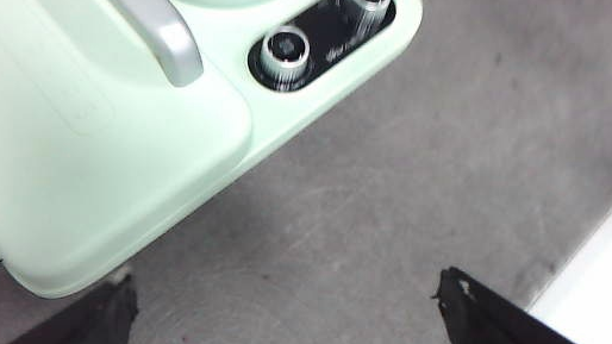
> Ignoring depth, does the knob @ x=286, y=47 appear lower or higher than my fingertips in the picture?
higher
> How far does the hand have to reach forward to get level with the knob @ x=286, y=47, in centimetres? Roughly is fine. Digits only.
27
